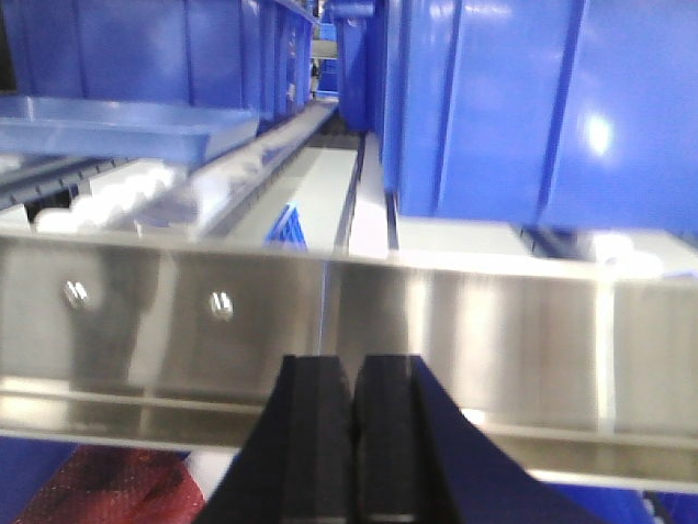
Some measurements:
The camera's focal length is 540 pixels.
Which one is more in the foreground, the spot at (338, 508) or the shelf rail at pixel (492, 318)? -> The spot at (338, 508), by the look of it.
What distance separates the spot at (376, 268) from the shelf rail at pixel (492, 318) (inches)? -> It's about 2.1 in.
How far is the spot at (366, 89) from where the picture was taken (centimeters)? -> The spot at (366, 89) sits about 75.4 cm away.
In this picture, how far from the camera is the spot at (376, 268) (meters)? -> The spot at (376, 268) sits about 0.211 m away.
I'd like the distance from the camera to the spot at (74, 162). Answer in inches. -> It's 21.7 in away.
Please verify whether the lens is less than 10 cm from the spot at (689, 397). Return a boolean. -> False
